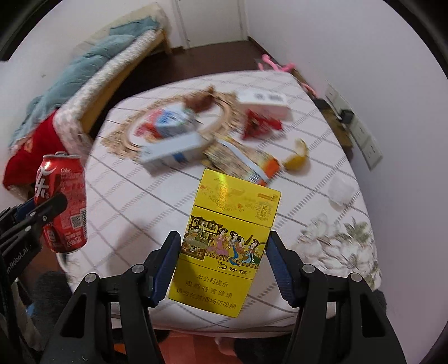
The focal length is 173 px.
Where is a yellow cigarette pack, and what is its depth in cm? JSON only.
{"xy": [227, 246], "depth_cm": 10.4}
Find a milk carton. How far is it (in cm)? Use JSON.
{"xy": [171, 122], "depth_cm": 28.1}
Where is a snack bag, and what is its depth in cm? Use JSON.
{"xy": [243, 162], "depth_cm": 23.3}
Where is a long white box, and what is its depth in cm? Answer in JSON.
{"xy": [173, 153], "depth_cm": 24.7}
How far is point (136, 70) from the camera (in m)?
1.62
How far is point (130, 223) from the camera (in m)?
0.24
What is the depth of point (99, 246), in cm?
22.5
